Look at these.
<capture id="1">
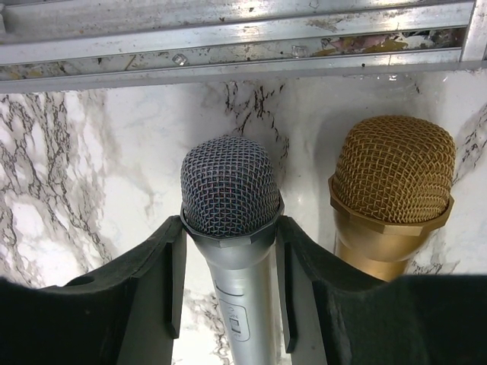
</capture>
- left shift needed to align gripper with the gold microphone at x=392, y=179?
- No.
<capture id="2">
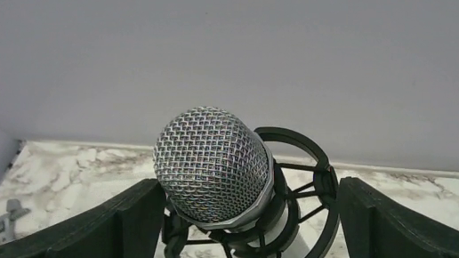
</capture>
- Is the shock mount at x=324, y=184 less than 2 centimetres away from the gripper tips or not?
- No.
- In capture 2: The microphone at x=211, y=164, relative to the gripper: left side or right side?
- Left.
